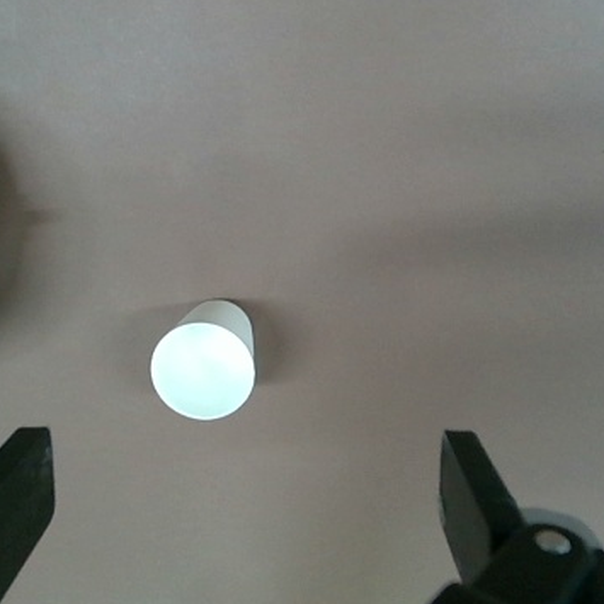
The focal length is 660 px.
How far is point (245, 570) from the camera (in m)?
0.616
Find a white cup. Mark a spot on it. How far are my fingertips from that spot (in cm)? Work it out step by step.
Where the fingertips would meet: pixel (246, 465), depth ≈ 16.4 cm
White cup: pixel (201, 366), depth ≈ 48.3 cm
Ahead = object depth − fingertip depth = 48.3 − 16.4 = 31.9 cm
Right of the fingertips ≈ -5.3 cm
Down from the fingertips ≈ 4.8 cm
Distance = √(ahead² + right² + down²) = √(31.9² + (-5.3)² + 4.8²) = 32.7 cm
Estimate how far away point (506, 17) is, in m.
0.505
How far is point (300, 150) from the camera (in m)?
0.532
